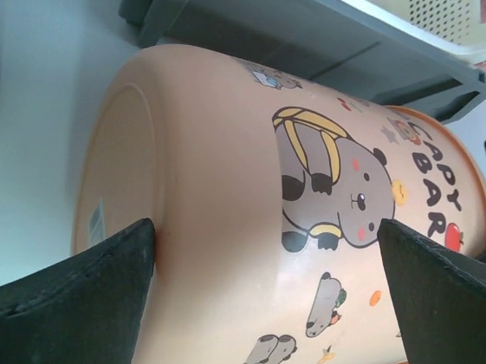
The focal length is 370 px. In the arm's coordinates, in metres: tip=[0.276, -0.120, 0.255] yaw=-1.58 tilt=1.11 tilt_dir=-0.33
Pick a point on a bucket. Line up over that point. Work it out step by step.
Bucket: pixel (265, 165)
Going straight down, the gripper lands at: (268, 228)
Gap right in the picture ≈ 0.000 m
Gap up in the picture ≈ 0.026 m
Picture right, in the arm's axes = (cos(yaw), sin(yaw)) = (cos(-1.58), sin(-1.58)) = (-0.009, -1.000)
Picture up, in the arm's axes = (-sin(yaw), cos(yaw)) = (1.000, -0.009)
Move = gap right · picture right + gap up · picture up = 0.000 · (-0.009, -1.000) + 0.026 · (1.000, -0.009) = (0.026, 0.000) m
Goal = tip + move = (0.276, -0.120) + (0.026, 0.000) = (0.302, -0.120) m
Distance to move = √(0.026² + 0.000²) = 0.026 m
Lined up already (within 0.02 m)? 0.026 ≥ 0.02, so no
